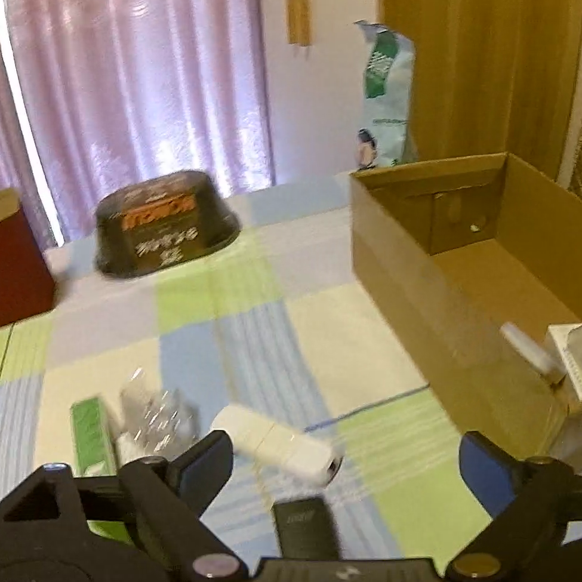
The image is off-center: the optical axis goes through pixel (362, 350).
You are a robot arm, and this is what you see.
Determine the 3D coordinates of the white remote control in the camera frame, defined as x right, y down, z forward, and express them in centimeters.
(-3.0, 10.0, 33.4)
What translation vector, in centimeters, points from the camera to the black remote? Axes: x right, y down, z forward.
(-3.2, 13.6, 29.3)
